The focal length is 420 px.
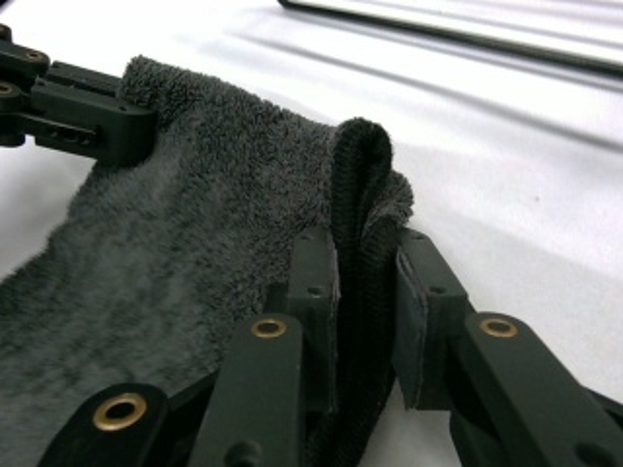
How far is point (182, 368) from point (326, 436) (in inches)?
2.08

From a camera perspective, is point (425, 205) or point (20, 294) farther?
point (20, 294)

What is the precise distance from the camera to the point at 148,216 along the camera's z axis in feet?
0.561

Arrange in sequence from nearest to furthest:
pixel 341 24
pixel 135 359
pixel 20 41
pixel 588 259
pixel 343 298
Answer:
pixel 343 298 → pixel 588 259 → pixel 135 359 → pixel 341 24 → pixel 20 41

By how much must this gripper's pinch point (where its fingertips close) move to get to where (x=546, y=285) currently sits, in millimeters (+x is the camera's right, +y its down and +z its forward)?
(56, 6, 7)

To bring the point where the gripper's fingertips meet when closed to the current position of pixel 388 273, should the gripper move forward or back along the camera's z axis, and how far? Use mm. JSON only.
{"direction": "back", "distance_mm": 18}

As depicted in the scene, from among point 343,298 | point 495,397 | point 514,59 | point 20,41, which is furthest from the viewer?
point 20,41

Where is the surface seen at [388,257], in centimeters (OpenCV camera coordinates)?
(1.7, 0.5, 9.4)

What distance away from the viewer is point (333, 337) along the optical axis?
0.078 metres

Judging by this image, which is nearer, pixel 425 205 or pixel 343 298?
pixel 343 298

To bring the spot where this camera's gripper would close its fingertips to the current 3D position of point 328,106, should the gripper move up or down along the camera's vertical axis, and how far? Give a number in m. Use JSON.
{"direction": "up", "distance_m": 0.065}

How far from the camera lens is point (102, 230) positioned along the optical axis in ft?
0.585

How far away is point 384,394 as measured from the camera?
0.094m

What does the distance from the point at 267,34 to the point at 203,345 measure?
0.570 ft

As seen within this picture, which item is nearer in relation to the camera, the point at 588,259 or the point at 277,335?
the point at 277,335

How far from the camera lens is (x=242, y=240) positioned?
0.149 metres

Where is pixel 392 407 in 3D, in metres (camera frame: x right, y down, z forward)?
(0.019, 0.041, 0.100)

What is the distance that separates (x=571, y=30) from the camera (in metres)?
0.158

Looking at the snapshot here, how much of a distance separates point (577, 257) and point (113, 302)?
16.0 cm

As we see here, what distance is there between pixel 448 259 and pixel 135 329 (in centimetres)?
11.0

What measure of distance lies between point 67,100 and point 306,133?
0.285 ft

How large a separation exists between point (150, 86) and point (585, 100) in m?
0.160

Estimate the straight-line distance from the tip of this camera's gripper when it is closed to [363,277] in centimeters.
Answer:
1.8

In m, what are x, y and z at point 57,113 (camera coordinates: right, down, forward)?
(-0.091, -0.043, 0.153)

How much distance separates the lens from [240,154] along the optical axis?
0.530 feet

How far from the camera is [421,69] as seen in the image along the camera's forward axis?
176mm

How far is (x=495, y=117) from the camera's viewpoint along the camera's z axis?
0.152 meters
